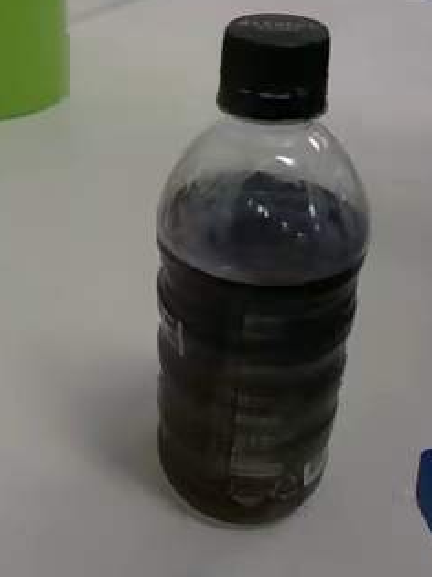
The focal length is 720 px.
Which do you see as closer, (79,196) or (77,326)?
(77,326)

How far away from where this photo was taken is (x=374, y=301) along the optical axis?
1.313 ft

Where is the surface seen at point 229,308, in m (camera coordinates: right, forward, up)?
(0.004, 0.219, -0.006)

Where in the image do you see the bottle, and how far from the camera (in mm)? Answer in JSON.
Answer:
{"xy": [257, 292], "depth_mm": 215}

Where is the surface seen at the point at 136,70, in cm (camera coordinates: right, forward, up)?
(-7.7, 68.6, 21.0)

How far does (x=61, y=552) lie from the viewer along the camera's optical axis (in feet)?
0.871

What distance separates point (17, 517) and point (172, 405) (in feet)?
0.258

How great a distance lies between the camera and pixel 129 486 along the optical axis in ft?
0.955

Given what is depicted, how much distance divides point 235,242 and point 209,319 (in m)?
0.028

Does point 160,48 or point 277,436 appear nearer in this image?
point 277,436

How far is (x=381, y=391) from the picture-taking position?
344 millimetres

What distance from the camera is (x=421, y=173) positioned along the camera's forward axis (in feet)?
1.721

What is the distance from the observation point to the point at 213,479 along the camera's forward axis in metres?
0.266

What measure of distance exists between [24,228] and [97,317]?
0.354 ft

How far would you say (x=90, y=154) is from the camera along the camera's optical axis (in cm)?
53.8

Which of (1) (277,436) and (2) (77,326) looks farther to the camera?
(2) (77,326)

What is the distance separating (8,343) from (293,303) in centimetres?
19.3

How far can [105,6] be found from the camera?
83.0 centimetres
